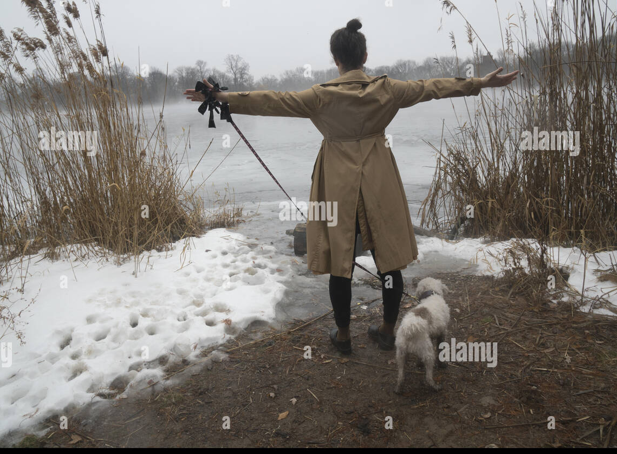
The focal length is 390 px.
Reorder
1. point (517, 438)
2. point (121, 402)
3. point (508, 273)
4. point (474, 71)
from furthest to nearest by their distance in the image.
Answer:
point (474, 71) > point (508, 273) > point (121, 402) > point (517, 438)

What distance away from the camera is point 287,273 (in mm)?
3385

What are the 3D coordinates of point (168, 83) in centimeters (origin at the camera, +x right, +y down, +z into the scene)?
(-139, -142, 392)

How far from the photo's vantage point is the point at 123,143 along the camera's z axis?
3.52m

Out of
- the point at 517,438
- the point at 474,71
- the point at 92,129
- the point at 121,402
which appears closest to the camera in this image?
the point at 517,438

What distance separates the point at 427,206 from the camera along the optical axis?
15.0 ft

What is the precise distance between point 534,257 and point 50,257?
12.5 ft

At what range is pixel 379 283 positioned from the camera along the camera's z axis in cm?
322

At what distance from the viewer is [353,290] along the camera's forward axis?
315 cm

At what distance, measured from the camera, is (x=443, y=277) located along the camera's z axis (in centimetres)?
323

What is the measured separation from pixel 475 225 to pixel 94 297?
3494mm

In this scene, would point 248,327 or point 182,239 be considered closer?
point 248,327

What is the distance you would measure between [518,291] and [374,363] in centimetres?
132

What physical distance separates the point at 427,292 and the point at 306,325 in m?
0.87

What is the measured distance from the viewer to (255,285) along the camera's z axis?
311 centimetres

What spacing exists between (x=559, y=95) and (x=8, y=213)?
4.89m

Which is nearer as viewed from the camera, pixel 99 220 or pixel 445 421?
pixel 445 421

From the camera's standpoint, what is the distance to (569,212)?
10.8ft

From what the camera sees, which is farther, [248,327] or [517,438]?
[248,327]

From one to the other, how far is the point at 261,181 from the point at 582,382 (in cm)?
613

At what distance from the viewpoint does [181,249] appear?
3616mm

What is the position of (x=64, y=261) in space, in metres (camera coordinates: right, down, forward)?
(-2.01, 0.29, 3.21)

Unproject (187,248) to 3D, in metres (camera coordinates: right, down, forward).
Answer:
(-1.12, 0.21, 3.63)
